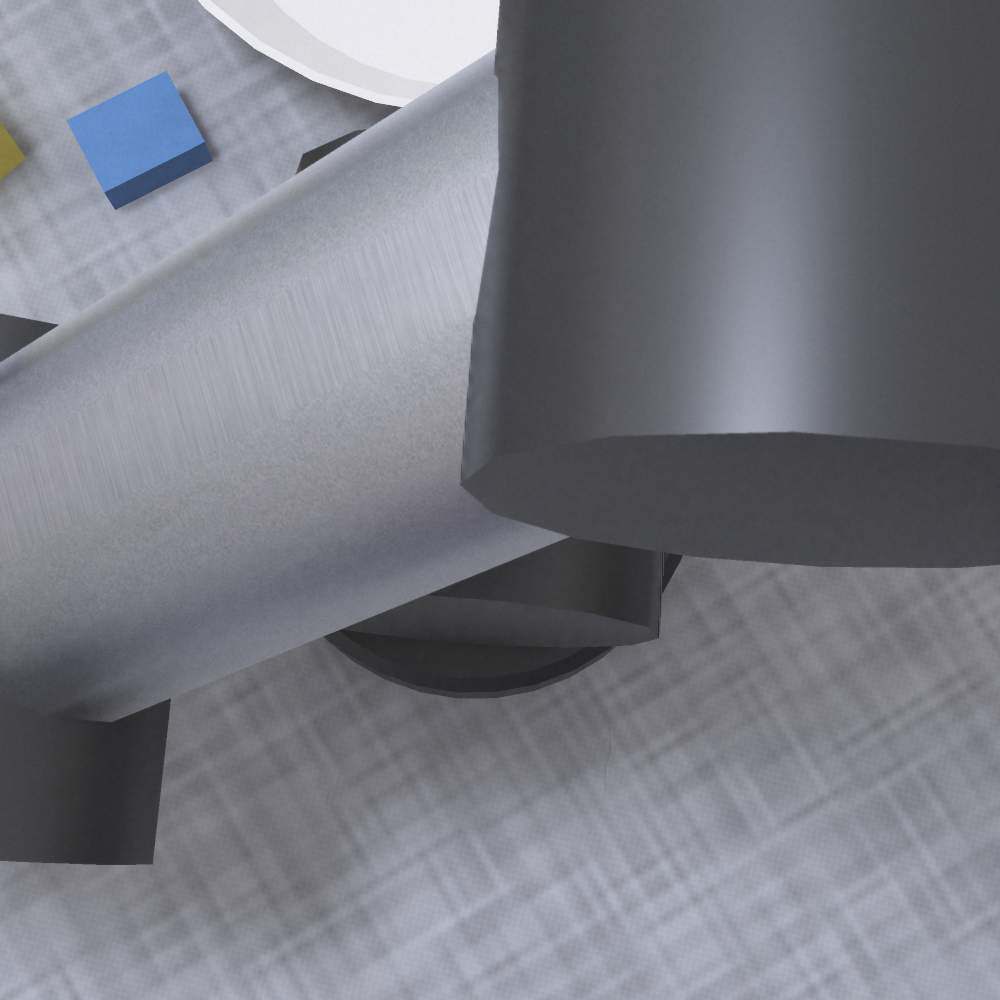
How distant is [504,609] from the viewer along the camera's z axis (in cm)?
41.2

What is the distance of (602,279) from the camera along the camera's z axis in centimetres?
22.9

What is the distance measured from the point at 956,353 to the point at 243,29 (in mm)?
382

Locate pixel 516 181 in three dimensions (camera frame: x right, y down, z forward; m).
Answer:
(0.002, -0.045, 0.248)

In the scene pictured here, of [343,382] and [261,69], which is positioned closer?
[343,382]

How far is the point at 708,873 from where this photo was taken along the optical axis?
1.789 ft

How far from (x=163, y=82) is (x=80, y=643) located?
0.286 meters

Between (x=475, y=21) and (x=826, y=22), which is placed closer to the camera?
(x=826, y=22)

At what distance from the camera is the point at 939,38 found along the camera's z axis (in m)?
0.221

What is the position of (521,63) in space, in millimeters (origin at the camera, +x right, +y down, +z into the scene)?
(3, -63, 254)

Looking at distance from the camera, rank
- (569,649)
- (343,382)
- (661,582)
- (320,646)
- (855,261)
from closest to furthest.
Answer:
(855,261) < (343,382) < (661,582) < (569,649) < (320,646)

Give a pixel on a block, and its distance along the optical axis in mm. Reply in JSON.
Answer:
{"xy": [140, 140], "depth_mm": 570}

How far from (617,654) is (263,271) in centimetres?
28.6

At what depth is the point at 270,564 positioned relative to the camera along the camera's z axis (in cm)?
31.2

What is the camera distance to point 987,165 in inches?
8.59

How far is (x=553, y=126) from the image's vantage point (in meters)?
0.243

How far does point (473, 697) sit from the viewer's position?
1.794 feet

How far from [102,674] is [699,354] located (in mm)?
175
